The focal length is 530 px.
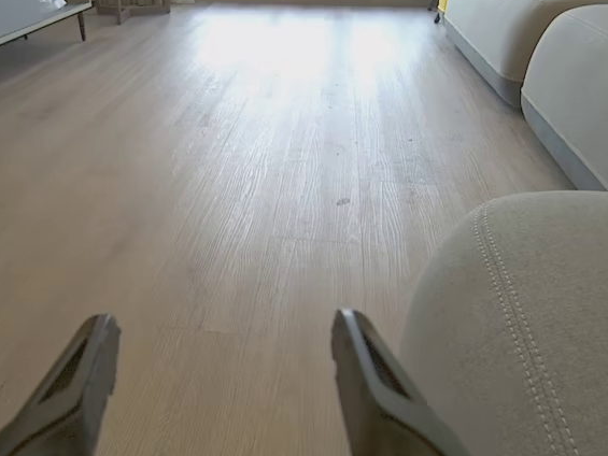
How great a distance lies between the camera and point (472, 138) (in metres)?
1.571

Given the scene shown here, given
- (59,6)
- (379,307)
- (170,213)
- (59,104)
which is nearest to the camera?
(379,307)

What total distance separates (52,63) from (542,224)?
2220 millimetres

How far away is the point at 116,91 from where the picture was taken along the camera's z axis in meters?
1.834

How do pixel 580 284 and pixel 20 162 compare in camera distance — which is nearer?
pixel 580 284

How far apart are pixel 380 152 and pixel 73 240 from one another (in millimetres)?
820

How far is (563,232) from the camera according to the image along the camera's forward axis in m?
0.437

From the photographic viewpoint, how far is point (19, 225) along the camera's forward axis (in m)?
1.058

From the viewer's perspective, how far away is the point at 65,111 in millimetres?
1647

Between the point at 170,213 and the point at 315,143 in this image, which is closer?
the point at 170,213

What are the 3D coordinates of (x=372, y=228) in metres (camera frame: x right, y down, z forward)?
(0.137, 0.003, 1.129)

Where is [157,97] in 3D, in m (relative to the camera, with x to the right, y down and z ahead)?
(-0.505, -0.452, 1.803)

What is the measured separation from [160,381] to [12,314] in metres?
0.310

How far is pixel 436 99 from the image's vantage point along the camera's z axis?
1.853 m

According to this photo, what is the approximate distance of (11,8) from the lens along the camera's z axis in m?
1.801

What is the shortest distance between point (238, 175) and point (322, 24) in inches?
71.36

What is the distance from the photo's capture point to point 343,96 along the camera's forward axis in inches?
72.79

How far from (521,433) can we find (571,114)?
44.64 inches

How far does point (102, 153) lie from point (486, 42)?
1315mm

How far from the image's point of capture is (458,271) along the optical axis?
1.534ft

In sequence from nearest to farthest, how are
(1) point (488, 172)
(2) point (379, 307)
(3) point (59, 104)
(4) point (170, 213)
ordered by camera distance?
1. (2) point (379, 307)
2. (4) point (170, 213)
3. (1) point (488, 172)
4. (3) point (59, 104)

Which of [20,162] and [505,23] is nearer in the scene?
[20,162]

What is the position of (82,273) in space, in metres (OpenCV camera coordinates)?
(-0.406, 0.085, 0.930)
